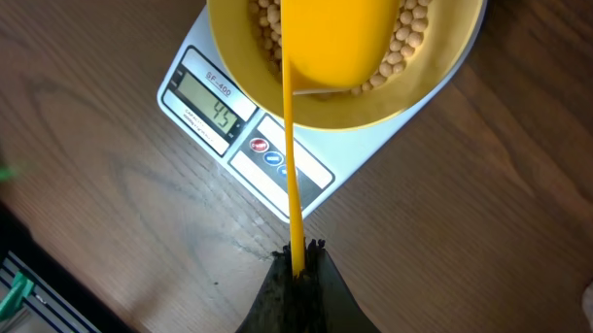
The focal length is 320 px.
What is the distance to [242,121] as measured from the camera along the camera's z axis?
229 mm

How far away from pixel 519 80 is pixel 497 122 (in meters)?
0.029

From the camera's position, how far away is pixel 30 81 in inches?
11.35

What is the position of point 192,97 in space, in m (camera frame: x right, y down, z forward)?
(-0.078, -0.052, 0.235)

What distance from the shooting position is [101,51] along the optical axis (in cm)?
26.2

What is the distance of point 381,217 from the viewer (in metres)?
0.245

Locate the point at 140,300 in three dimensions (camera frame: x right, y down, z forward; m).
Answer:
(-0.168, 0.145, 0.337)

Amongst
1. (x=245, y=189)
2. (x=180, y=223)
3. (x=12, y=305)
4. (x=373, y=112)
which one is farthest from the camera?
(x=12, y=305)

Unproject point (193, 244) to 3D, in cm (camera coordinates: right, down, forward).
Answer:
(-9.7, 7.3, 29.7)

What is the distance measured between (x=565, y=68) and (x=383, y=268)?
18.2cm

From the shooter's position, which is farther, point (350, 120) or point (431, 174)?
point (431, 174)

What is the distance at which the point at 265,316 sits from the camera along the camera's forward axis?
0.061 meters

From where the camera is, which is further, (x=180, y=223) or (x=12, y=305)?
(x=12, y=305)

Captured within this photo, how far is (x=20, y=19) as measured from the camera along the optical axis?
272 millimetres

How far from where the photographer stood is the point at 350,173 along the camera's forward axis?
218 mm

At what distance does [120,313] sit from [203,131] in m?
0.255

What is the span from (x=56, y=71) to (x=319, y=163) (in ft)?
0.832

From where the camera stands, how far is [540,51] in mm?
190

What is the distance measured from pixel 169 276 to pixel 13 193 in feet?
0.658

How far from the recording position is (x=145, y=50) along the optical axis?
0.252 m

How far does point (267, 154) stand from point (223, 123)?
0.041 metres

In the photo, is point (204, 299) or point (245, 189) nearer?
point (245, 189)

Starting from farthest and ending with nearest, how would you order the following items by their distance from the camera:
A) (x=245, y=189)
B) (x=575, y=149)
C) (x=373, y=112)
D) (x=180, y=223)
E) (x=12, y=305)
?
(x=12, y=305), (x=180, y=223), (x=245, y=189), (x=575, y=149), (x=373, y=112)
